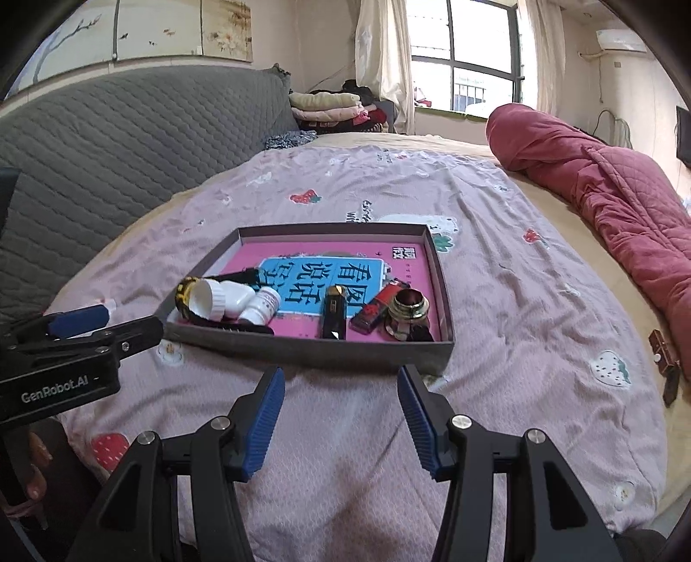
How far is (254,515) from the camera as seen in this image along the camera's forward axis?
0.417 ft

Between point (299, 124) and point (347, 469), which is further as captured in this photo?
point (299, 124)

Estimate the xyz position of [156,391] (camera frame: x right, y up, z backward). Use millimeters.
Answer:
(-182, -87, -203)

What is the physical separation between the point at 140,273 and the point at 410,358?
0.437m

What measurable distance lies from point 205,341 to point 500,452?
0.250m

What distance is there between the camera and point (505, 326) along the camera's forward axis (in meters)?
0.251

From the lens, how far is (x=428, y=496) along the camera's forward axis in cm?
13.6

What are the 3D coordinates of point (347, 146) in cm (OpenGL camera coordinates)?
(2.2, 75.5, -112.4)

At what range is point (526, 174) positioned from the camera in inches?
30.43

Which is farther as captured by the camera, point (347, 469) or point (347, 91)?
point (347, 91)

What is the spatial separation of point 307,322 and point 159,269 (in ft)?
0.951

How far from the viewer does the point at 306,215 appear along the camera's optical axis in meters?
0.496

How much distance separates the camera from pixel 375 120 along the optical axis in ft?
5.613

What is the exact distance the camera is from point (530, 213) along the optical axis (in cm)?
46.8

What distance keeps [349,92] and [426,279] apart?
257.0cm

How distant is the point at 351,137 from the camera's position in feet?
4.471

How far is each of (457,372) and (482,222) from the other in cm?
33.7

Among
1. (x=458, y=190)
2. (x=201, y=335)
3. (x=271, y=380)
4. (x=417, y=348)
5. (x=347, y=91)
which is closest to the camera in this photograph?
(x=271, y=380)

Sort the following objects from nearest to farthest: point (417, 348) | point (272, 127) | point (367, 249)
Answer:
point (417, 348)
point (367, 249)
point (272, 127)

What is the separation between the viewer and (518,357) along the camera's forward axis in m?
0.210

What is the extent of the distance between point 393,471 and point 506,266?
1.006ft

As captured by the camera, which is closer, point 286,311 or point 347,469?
point 347,469

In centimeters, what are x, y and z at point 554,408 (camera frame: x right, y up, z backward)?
(18.6, -9.3, -16.4)
